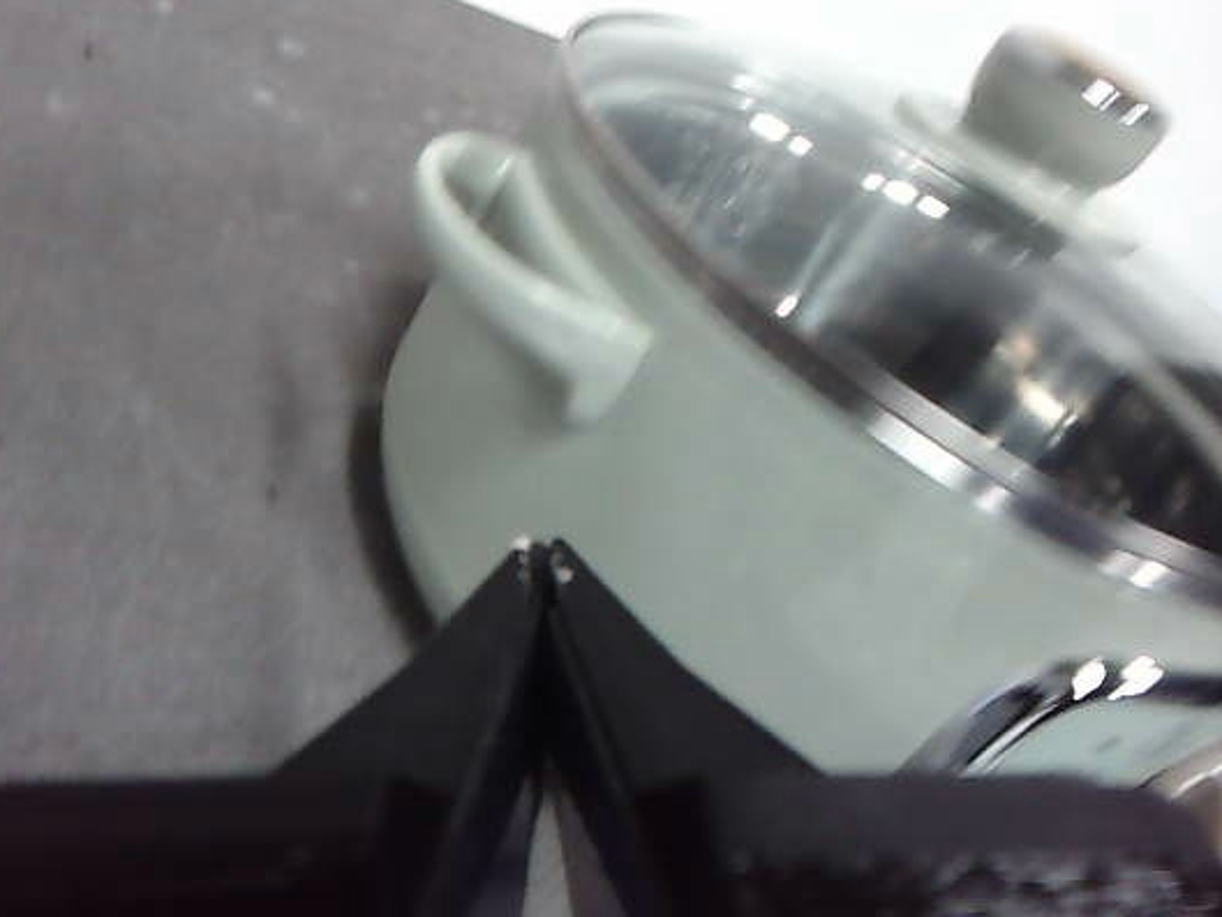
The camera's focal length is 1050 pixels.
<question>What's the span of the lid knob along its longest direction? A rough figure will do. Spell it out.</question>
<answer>Four centimetres</answer>
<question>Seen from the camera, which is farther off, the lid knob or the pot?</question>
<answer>The lid knob</answer>
